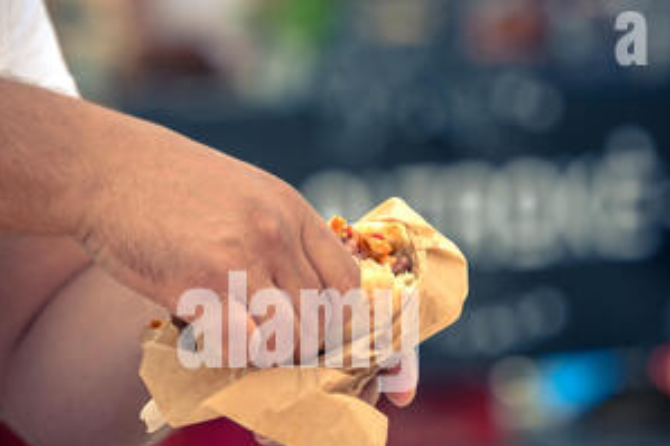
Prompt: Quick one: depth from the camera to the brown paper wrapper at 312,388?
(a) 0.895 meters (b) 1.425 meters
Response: (a)

